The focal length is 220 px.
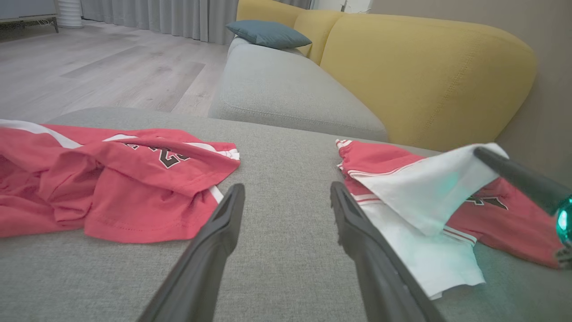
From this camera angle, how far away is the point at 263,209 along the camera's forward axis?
9.24 inches

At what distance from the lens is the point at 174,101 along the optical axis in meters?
1.284

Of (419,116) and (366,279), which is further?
(419,116)

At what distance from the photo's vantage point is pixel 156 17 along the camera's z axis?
9.442 ft

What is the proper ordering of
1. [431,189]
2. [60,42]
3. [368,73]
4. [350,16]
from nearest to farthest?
1. [431,189]
2. [368,73]
3. [350,16]
4. [60,42]

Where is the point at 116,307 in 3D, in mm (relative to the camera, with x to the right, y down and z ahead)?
(-116, 94, 143)

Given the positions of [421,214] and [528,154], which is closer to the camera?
[421,214]

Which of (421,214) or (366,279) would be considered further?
(421,214)

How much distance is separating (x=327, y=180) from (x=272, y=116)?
34.5cm

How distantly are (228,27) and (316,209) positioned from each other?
1843 millimetres

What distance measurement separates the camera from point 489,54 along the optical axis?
52.5 centimetres

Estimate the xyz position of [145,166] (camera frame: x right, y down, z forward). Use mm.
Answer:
(-130, -4, 201)

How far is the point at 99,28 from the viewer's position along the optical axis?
2.458 m

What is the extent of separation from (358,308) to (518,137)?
0.841 metres

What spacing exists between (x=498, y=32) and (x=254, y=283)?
0.816 metres

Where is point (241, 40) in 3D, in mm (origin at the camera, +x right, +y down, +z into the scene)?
(-326, -955, 1590)

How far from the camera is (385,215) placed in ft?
0.838

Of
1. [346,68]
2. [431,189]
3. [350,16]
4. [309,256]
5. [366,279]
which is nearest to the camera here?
[366,279]

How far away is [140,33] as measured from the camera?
8.746 feet

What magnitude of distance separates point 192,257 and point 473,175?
272 mm

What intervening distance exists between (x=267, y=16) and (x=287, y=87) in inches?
87.05

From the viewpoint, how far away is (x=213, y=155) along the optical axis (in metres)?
0.259

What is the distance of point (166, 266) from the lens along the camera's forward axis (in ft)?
0.559
